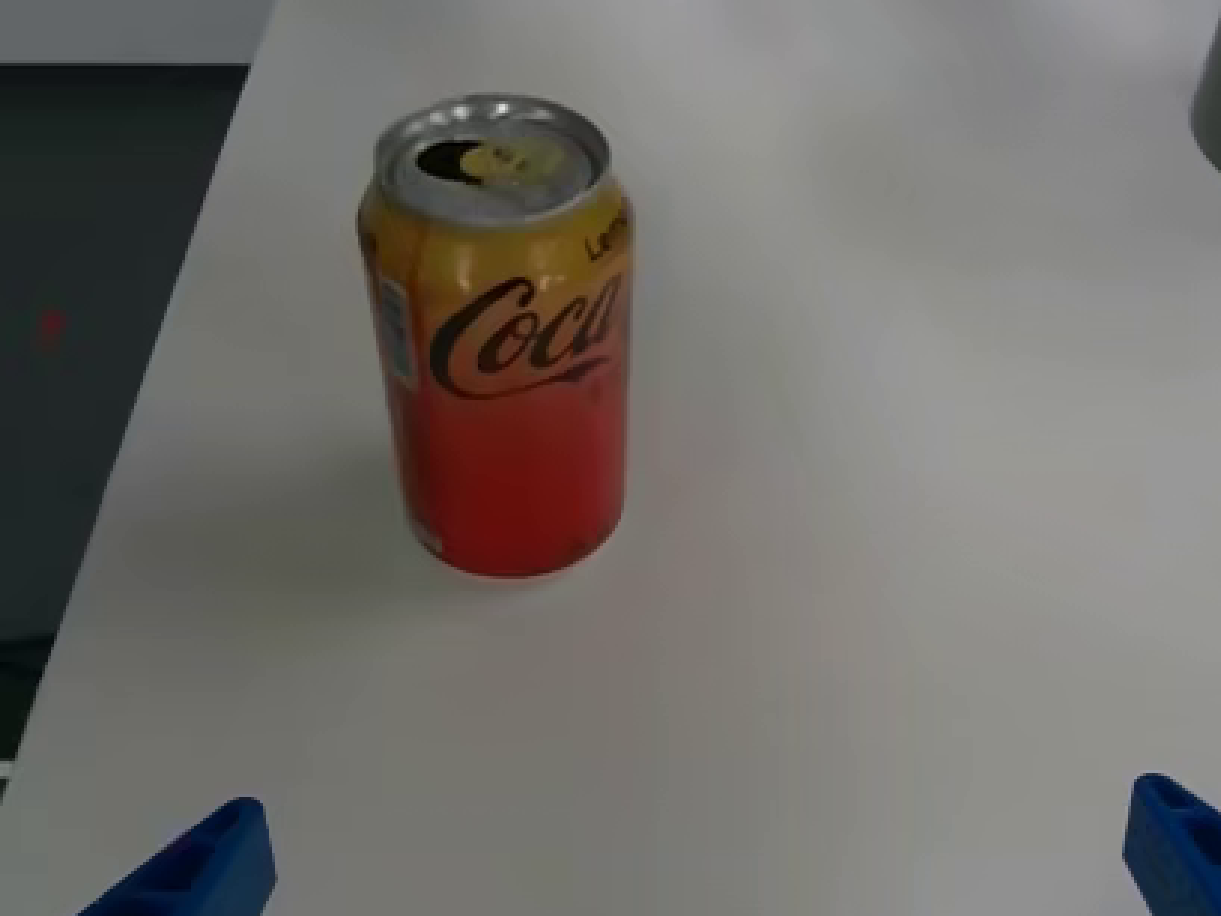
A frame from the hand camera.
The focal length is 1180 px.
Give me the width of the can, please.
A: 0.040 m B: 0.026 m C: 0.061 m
C: 0.061 m
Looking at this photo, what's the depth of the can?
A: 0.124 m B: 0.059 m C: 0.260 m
C: 0.260 m
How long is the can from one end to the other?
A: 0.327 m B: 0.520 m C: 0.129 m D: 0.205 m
C: 0.129 m
